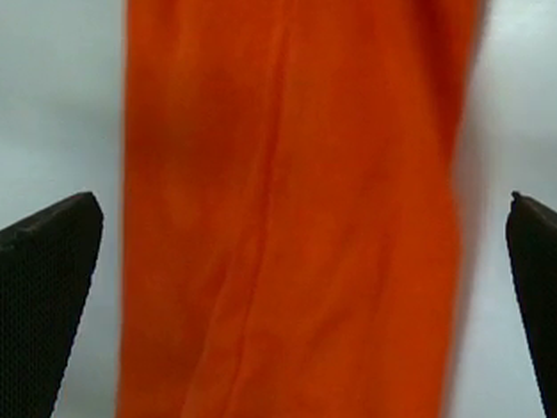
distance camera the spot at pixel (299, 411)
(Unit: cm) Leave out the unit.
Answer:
35.0
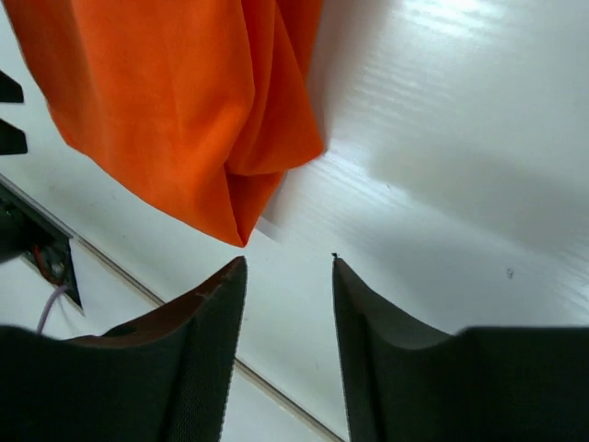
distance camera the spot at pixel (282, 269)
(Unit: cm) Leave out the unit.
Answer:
24.6
